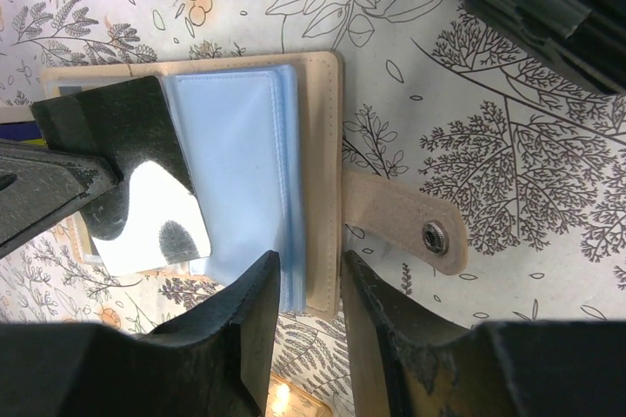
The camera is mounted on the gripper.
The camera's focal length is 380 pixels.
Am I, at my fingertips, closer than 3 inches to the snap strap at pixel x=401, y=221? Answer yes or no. Yes
